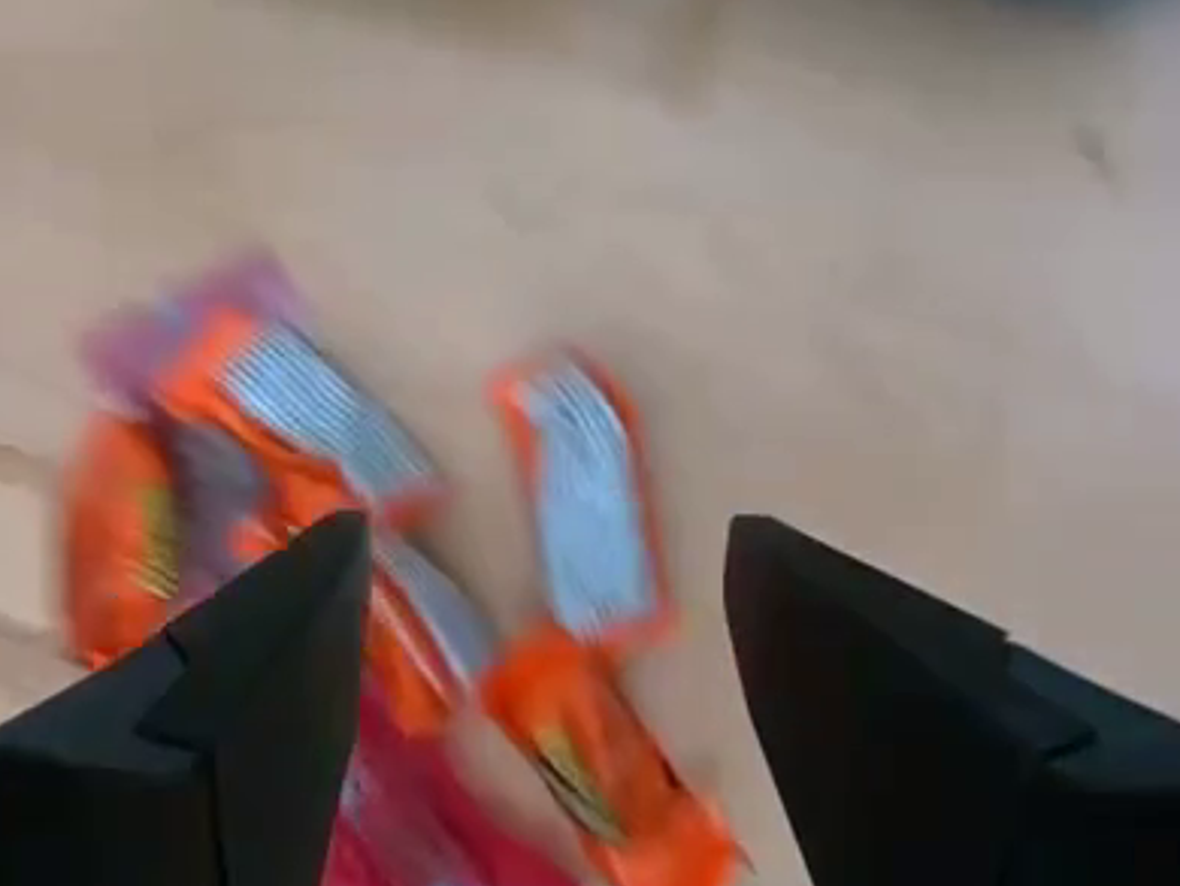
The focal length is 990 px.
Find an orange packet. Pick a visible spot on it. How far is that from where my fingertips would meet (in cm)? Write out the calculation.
Where the fingertips would meet: pixel (556, 543), depth ≈ 10.9 cm
Orange packet: pixel (655, 839), depth ≈ 22.9 cm
Ahead = object depth − fingertip depth = 22.9 − 10.9 = 12.0 cm
Right of the fingertips ≈ 3.5 cm
Down from the fingertips ≈ 9.0 cm
Distance = √(ahead² + right² + down²) = √(12.0² + 3.5² + 9.0²) = 15.4 cm
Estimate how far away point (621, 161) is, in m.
0.26
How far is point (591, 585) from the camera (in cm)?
24.0
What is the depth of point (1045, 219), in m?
0.24
